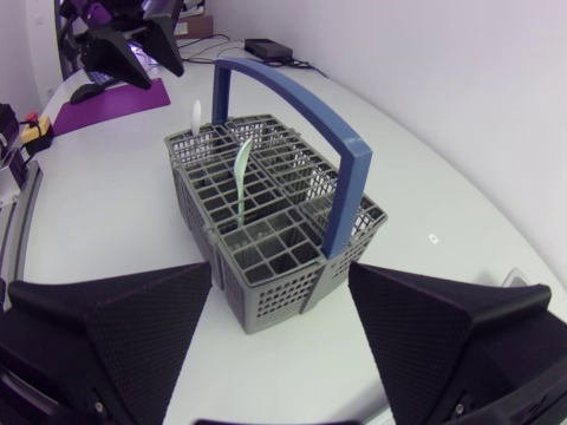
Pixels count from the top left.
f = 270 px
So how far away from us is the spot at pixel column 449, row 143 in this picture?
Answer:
56.6 centimetres.
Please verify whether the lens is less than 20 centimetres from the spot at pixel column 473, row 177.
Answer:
No.
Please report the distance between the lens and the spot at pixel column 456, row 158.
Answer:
Roughly 56.2 centimetres from the viewpoint.
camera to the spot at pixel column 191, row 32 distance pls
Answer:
Roughly 171.3 centimetres.
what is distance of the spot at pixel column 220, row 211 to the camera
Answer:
It's about 22.3 centimetres away.
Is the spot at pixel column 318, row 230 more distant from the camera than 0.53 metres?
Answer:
No.
